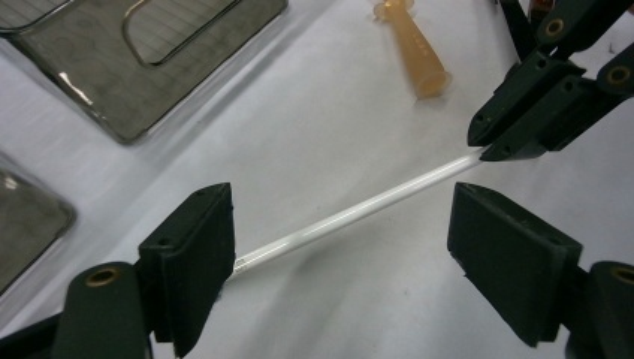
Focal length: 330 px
Along the viewing direction, how far away is the thin white rod at (352, 214)? -> 15.7 cm
Need to know how much deeper point (162, 27) is than point (545, 322). -> 8.9 cm
Point (232, 90) is how far from the camera? -> 19.8 cm
What is the distance between the camera and point (293, 156)? -> 17.7 cm
i need the depth for point (154, 121) -> 18.3 cm
Estimate how far from the lens point (437, 281) is. -> 14.6 cm
